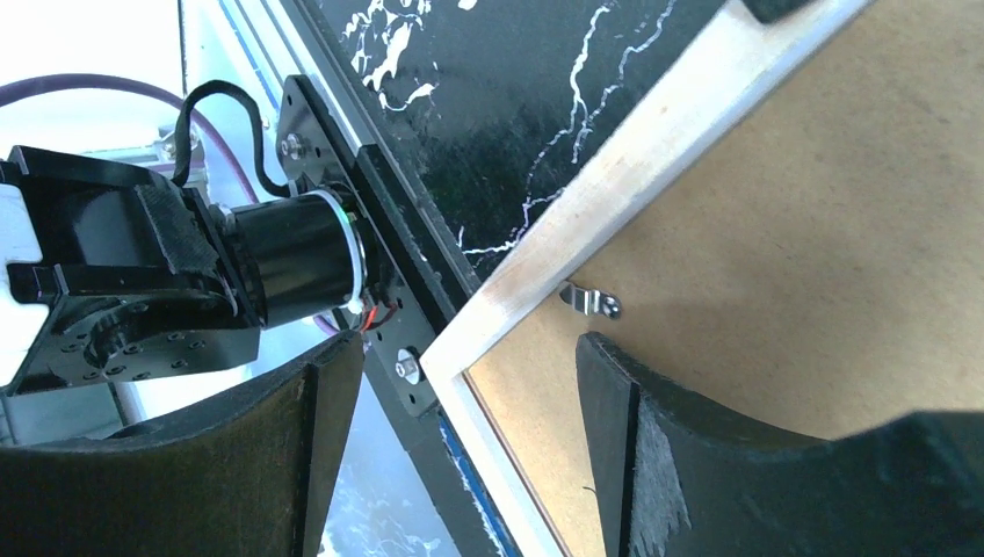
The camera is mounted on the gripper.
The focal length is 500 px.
Looking at the image, is the small metal clip seen at (592, 302) situated on the gripper's left or right?
1. left 2. right
2
Tell me the sideways offset of the brown backing board seen at (794, 273) relative to the end effector.
1. left 7.0 cm 2. right 7.0 cm
2
How much approach distance remains between the fingertips and the small metal clip seen at (592, 302) in cm?
0.8 cm
